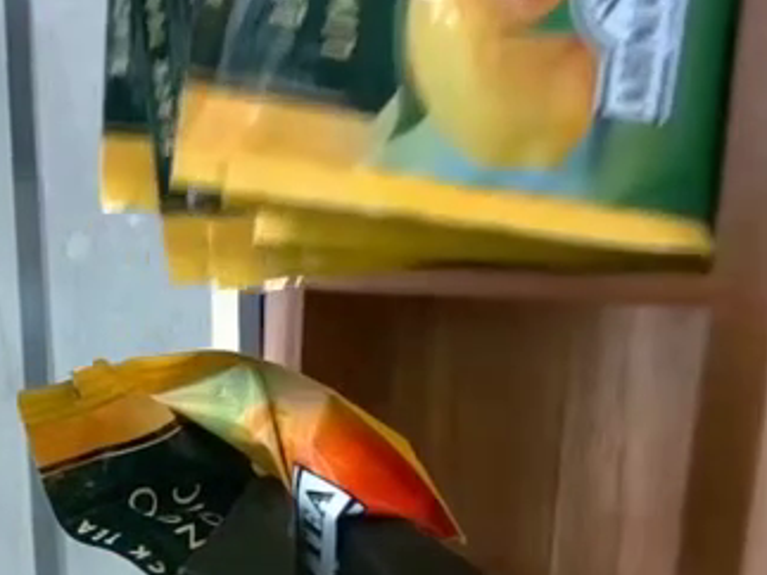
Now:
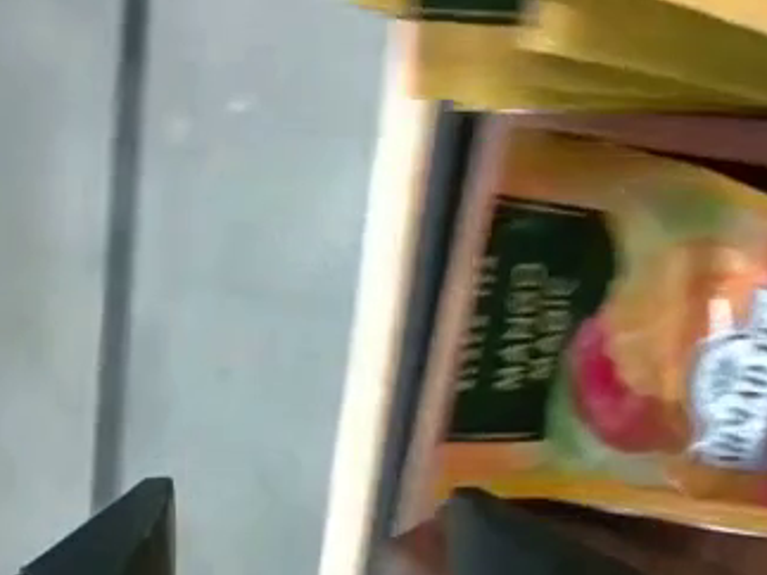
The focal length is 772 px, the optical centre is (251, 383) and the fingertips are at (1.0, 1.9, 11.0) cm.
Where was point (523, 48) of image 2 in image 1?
[255, 239]
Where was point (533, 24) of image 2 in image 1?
[254, 225]
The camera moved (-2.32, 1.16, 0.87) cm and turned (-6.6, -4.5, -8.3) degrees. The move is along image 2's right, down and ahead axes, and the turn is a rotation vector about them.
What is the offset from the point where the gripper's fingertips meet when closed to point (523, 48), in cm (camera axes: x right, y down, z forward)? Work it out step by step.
Same point in image 1: (255, 239)
Lens distortion: small
With the camera's turn undone = (255, 239) rotated by (6.6, 4.5, 8.3) degrees = (345, 151)
Parallax in x = 345 − 523 = -178 px
Pixels from centre = 345 − 251 = 94 px
Depth = (focal length × move right − pixels from centre × move ahead) / parallax = (772 × (-2.32) − 94 × 0.87) / (-178) = (-1791.04 − 81.78) / (-178) = -1872.82 / (-178) = 10.5 cm
Right of the camera = (x − centre x) × depth / focal length = (523 − 251) × 10.5 / 772 = 3.7 cm
Down from the camera = (y − centre y) × depth / focal length = (48 − 383) × 10.5 / 772 = -4.6 cm
Offset = (right, down, depth) − fingertips = (3.7, -4.6, 10.5) − (1.0, 1.9, 11.0) = (2.7, -6.5, -0.5) cm
Between the fingers? no
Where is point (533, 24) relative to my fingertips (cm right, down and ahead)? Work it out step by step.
Same point in image 1: (254, 225)
Lens distortion: small
With the camera's turn undone = (254, 225) rotated by (6.6, 4.5, 8.3) degrees = (346, 136)
Parallax in x = 346 − 533 = -187 px
Pixels from centre = 346 − 251 = 95 px
Depth = (focal length × move right − pixels from centre × move ahead) / parallax = (772 × (-2.32) − 95 × 0.87) / (-187) = (-1791.04 − 82.65) / (-187) = -1873.69 / (-187) = 10.0 cm
Right of the camera = (x − centre x) × depth / focal length = (533 − 251) × 10.0 / 772 = 3.7 cm
Down from the camera = (y − centre y) × depth / focal length = (24 − 383) × 10.0 / 772 = -4.7 cm
Offset = (right, down, depth) − fingertips = (3.7, -4.7, 10.0) − (1.0, 1.9, 11.0) = (2.7, -6.6, -1.0) cm
Between the fingers? no
